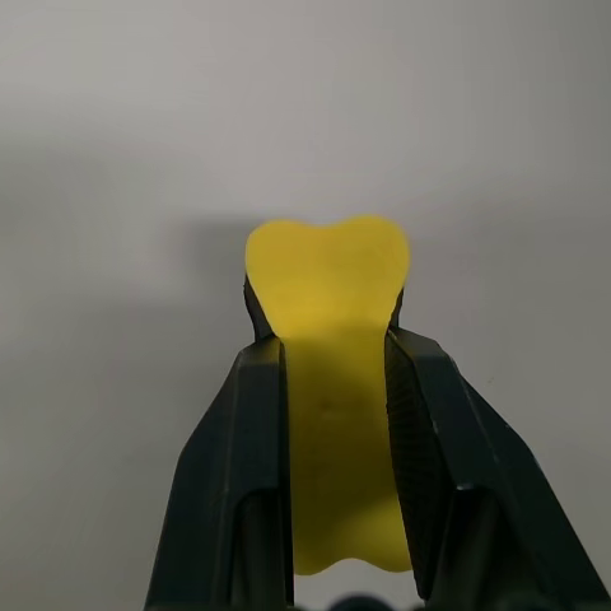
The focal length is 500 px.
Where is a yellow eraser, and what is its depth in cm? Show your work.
Location: (329, 318)
Endpoints: (327, 225), (337, 560)
Size in pixels = sqrt((337 - 327)**2 + (560 - 225)**2) = 335 px
Physical size ~ 6.4 cm
Depth = focal length * physical size / size in pixels = 500 * 6.4 / 335 = 9.6 cm
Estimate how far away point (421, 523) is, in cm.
7.1
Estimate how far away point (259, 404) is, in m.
0.071
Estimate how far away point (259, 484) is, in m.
0.061
